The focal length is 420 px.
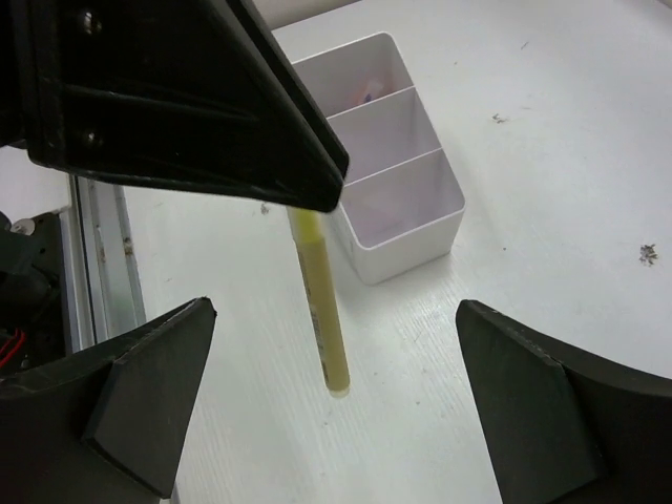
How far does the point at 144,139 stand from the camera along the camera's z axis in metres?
0.119

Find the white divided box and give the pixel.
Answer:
(394, 158)

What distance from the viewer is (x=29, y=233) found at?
432 millimetres

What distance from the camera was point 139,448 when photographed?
0.312 feet

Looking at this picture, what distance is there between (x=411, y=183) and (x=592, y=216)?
18.3cm

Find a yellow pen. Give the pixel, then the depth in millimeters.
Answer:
[320, 295], 162 millimeters

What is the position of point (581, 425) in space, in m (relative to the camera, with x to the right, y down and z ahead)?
(0.044, 0.031, 0.073)

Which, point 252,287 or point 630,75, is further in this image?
point 630,75

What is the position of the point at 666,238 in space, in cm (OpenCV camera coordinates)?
(29.7, -1.0, 36.4)

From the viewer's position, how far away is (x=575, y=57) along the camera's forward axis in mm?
483

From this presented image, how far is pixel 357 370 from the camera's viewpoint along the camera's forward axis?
1.103 ft

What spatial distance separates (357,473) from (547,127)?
15.19 inches

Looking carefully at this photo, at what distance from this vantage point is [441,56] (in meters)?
0.507

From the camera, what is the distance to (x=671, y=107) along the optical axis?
43.3 cm

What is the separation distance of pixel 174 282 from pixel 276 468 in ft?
0.624

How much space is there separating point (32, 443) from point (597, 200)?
1.474 feet

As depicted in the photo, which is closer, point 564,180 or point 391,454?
point 391,454

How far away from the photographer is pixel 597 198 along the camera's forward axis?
0.390 meters

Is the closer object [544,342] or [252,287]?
[544,342]
